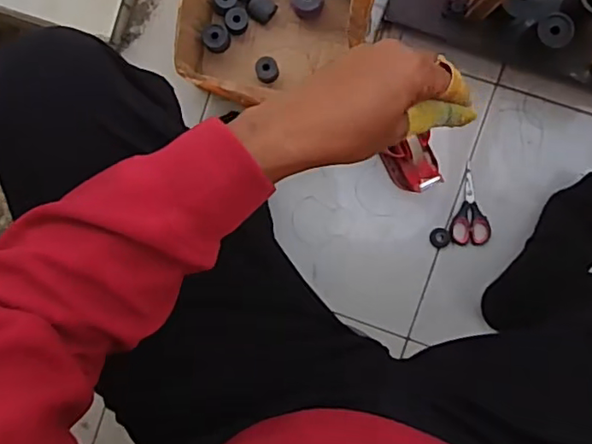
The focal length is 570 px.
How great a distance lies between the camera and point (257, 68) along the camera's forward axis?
0.804m

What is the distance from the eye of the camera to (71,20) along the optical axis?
0.801m

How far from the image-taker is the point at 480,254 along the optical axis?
86.9cm

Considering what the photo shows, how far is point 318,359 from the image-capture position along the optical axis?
1.806 feet

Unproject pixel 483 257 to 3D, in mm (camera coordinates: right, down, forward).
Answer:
(272, 47, 868)

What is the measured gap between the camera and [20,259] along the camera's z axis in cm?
36.3

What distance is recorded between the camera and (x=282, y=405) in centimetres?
53.3

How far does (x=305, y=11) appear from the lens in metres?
0.797

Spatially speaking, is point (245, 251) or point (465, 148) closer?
point (245, 251)

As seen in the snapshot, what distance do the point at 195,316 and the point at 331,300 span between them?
42.3cm

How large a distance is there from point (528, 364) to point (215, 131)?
0.360 metres

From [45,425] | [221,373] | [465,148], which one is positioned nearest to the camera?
[45,425]

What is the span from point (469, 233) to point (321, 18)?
38.7 centimetres

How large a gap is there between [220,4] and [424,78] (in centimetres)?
50.0

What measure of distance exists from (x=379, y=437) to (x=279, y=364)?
4.73 inches

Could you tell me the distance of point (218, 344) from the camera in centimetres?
50.7

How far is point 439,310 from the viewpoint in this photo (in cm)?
87.8

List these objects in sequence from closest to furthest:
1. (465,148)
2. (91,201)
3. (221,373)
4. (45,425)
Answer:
(45,425) → (91,201) → (221,373) → (465,148)

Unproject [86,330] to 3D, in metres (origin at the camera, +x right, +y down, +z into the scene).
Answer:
(-0.139, 0.070, 0.376)

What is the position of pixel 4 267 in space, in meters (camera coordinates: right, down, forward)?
(-0.191, 0.029, 0.365)

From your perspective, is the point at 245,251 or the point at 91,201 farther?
the point at 245,251

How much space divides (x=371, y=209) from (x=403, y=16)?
0.287 m

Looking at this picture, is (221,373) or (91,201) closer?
(91,201)
